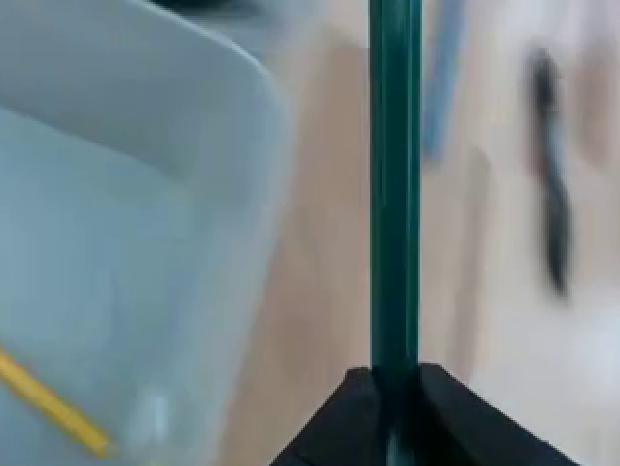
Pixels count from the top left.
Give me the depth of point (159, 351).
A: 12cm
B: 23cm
B
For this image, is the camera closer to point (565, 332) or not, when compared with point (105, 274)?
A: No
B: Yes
A
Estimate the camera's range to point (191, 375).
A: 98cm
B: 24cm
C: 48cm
B
